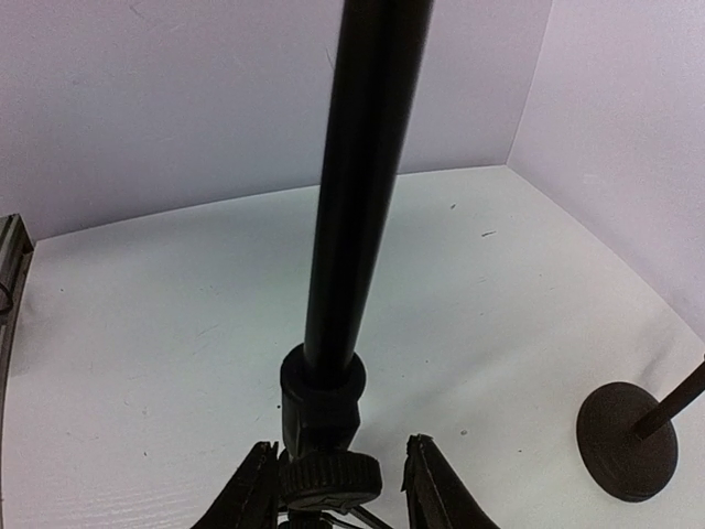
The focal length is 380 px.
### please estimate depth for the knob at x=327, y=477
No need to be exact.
about 7 centimetres

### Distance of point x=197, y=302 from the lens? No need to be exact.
about 31 centimetres

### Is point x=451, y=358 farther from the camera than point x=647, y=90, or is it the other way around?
point x=647, y=90

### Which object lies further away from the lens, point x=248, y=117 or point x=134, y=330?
point x=248, y=117

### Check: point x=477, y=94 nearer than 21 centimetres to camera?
no

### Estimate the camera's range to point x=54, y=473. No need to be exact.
about 18 centimetres

